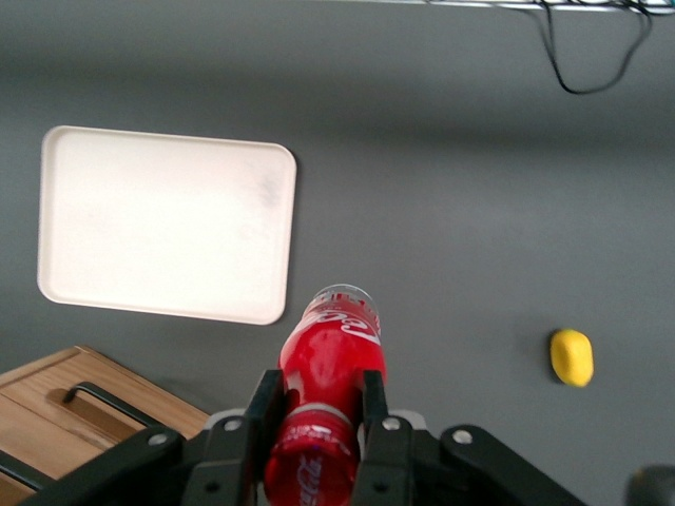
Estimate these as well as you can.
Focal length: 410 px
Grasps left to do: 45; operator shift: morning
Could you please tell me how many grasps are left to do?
There are 45 grasps left to do.
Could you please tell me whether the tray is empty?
Yes, it's empty.
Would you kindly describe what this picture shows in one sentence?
A black gripper holds a red bottle above a grey surface with a white tray, a small yellow object and a wooden box with dark handles.
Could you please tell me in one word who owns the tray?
Unknown
Is the camera more than 7 cm away from the bottle at pixel x=328, y=386? Yes or no?
yes
What's the distance from my viewpoint to the surface at x=3, y=314 in centimeters?
62.8 cm
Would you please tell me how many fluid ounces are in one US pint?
16 US fluid ounces
